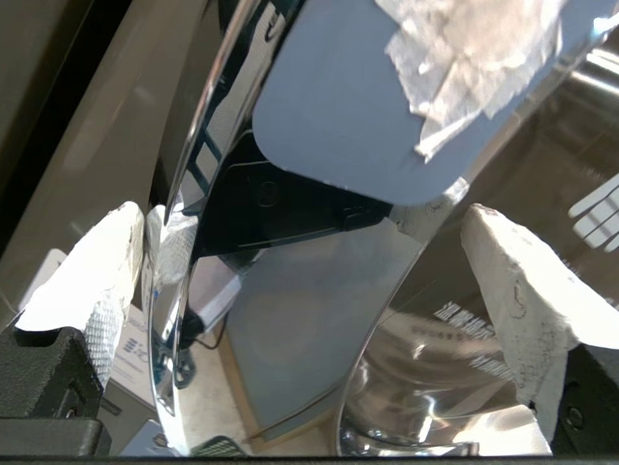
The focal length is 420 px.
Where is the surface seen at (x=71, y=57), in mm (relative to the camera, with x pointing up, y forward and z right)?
(162, 372, -220)

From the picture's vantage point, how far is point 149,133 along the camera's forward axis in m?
0.336

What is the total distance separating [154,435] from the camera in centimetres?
44.3

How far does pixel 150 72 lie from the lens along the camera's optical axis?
32.1 cm

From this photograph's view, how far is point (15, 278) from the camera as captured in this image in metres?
0.390

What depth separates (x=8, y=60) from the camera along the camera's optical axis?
0.336 meters

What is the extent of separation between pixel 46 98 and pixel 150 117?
141 millimetres

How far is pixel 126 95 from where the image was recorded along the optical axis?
0.326m

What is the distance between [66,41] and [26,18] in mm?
39

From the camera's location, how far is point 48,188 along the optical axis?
0.359 m

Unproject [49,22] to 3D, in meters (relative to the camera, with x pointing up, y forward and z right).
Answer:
(0.178, 0.339, -0.220)

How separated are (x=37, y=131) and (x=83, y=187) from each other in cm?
10.4

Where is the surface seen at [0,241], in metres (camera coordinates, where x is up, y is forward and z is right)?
(-0.010, 0.453, -0.355)

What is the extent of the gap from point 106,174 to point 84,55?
0.387ft

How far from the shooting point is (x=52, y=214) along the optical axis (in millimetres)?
364

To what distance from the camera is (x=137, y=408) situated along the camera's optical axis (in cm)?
43.4
